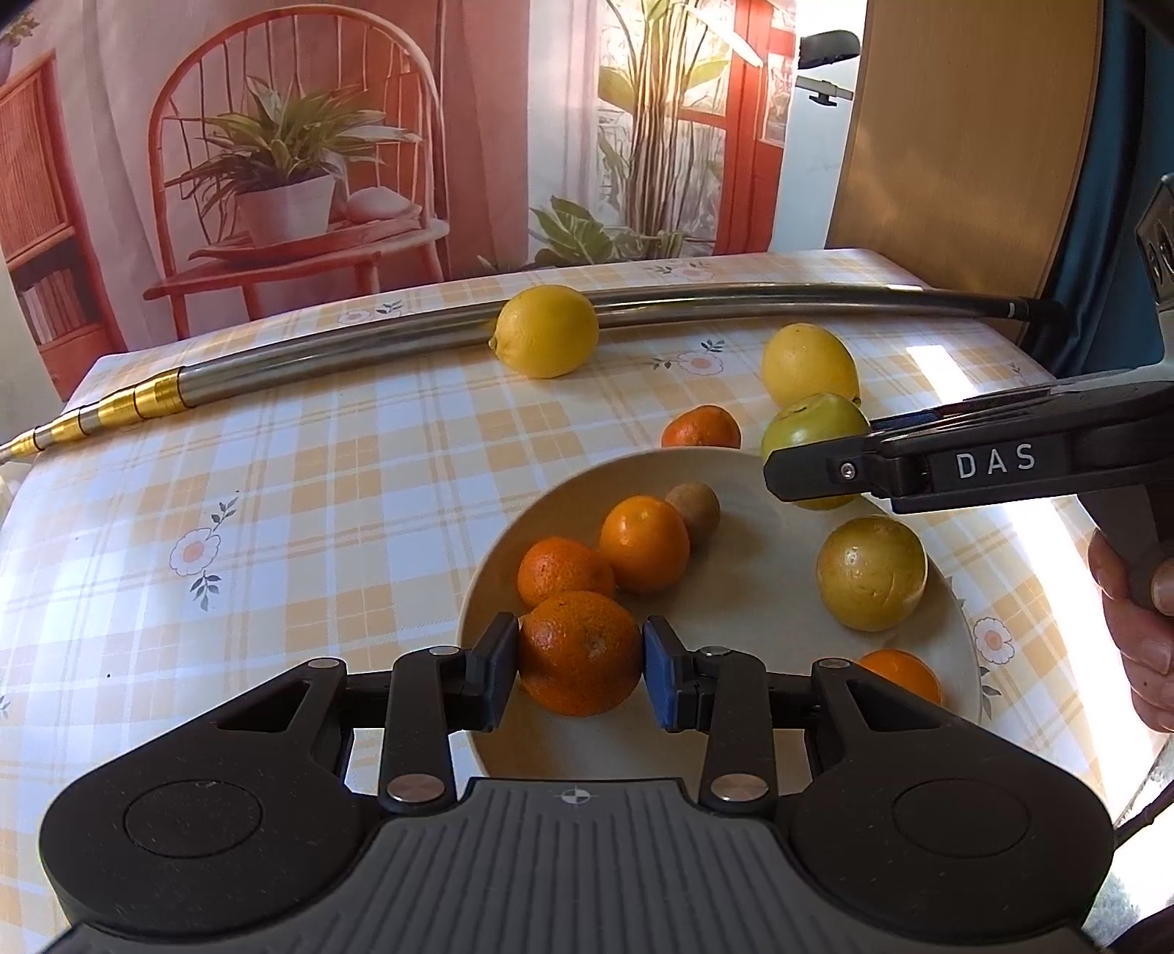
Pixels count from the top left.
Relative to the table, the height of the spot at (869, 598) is 3.4 cm.
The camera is 18.6 cm above the table.
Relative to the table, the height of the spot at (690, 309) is 1.5 cm.
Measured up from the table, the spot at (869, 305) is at 1.6 cm.
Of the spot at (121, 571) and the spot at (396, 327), the spot at (396, 327) is higher.
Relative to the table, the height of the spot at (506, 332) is 3.5 cm.
